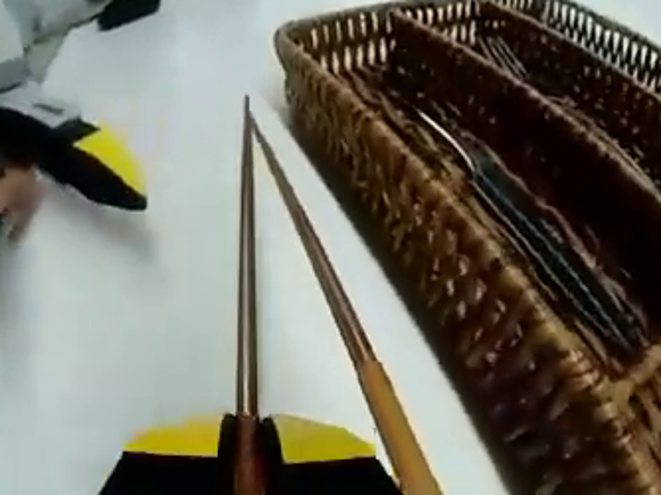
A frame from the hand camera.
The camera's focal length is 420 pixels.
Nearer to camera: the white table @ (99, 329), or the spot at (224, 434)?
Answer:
Going with the spot at (224, 434).
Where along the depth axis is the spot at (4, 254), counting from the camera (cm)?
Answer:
16.0 cm or so.
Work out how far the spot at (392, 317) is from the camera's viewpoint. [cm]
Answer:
15.0 cm from the camera.
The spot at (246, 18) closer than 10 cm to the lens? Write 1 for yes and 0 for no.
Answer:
0
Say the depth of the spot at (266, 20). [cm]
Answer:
Approximately 30.3 cm.
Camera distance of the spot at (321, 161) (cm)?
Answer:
It's about 20.0 cm away.
